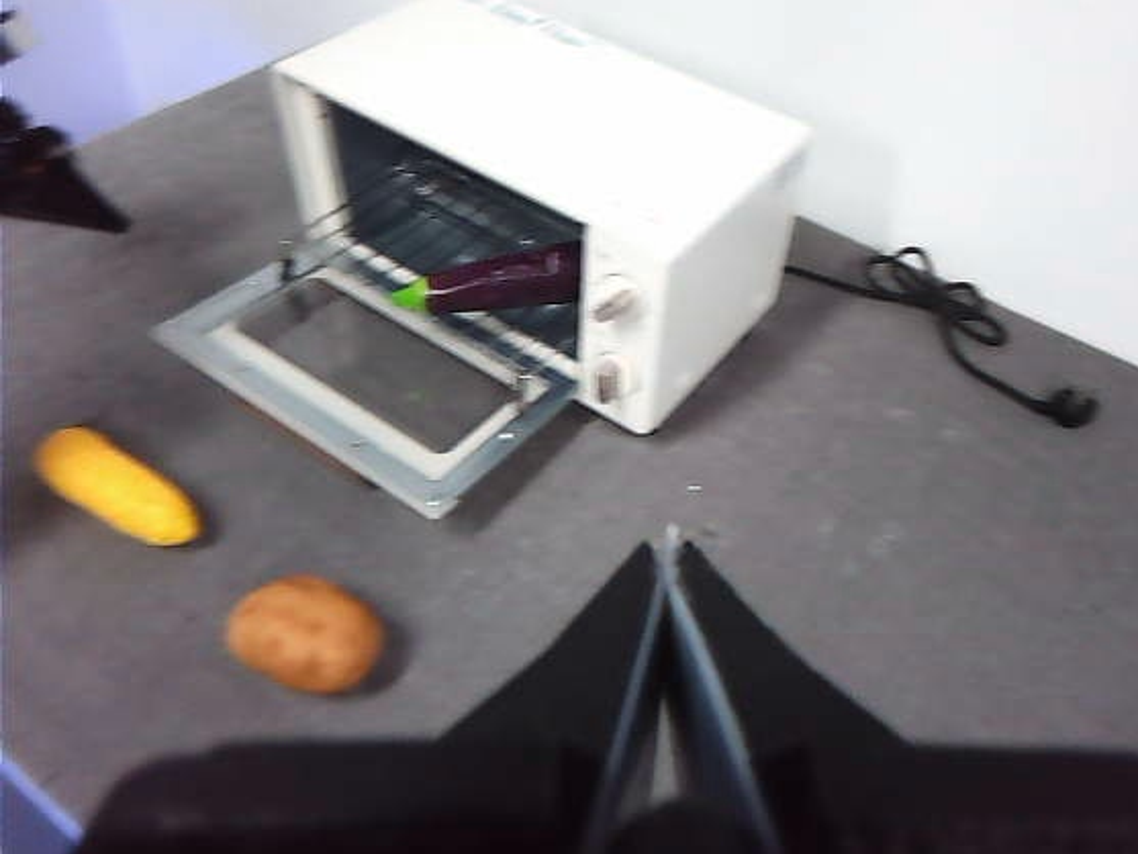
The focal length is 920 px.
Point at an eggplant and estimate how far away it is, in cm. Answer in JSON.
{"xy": [501, 274], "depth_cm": 68.3}
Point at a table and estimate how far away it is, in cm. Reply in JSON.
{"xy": [1022, 552], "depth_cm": 70.6}
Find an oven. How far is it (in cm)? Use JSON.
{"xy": [615, 125], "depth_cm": 68.0}
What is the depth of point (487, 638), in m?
0.612
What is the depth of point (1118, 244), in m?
0.812
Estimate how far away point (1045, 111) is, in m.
0.774
